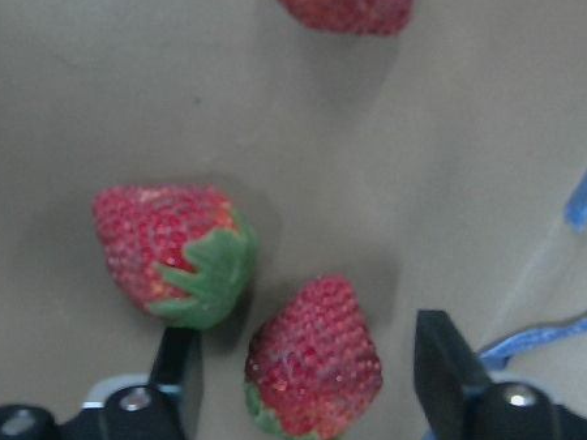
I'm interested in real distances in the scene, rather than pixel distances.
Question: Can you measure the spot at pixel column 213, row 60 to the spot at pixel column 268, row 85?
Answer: 0.013m

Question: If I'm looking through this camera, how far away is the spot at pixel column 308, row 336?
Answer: 0.139m

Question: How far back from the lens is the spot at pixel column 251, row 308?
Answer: 0.157m

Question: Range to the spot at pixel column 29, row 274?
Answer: 0.149m

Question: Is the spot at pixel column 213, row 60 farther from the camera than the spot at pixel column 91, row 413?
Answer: yes

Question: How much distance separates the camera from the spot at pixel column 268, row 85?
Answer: 0.138m

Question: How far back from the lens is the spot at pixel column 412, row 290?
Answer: 0.158m

